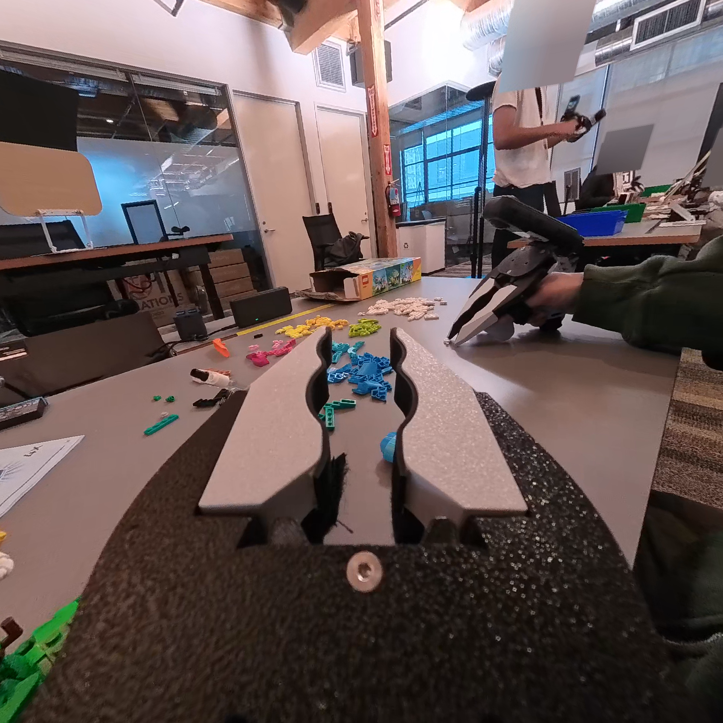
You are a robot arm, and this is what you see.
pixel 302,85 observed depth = 399 centimetres
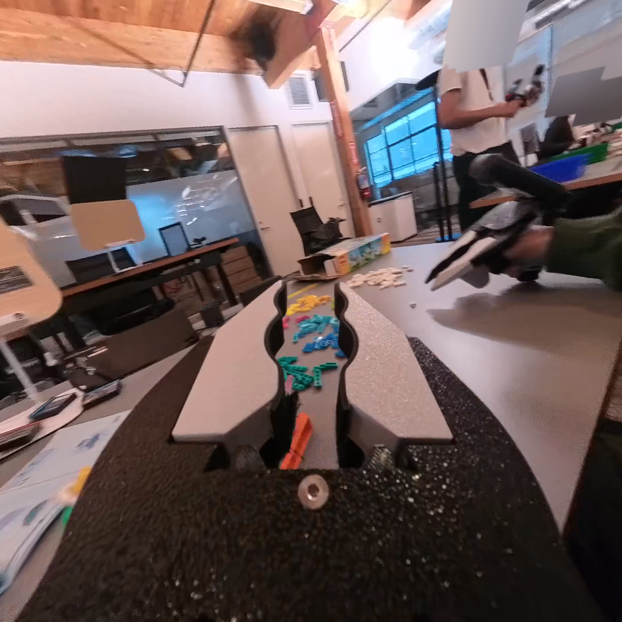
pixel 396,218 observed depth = 451 centimetres
